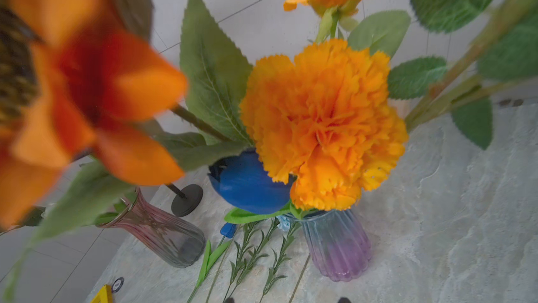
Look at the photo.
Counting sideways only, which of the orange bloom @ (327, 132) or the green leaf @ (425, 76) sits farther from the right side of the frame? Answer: the orange bloom
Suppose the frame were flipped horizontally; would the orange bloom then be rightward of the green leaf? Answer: yes
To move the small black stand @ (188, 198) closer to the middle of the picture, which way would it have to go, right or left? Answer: right
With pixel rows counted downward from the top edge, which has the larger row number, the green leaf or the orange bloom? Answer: the orange bloom
